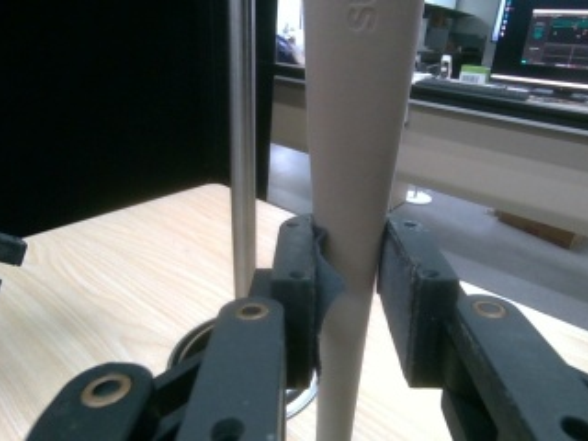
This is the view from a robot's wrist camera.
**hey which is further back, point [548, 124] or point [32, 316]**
point [548, 124]

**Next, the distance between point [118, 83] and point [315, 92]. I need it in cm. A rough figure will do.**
124

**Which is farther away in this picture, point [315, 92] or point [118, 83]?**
point [118, 83]

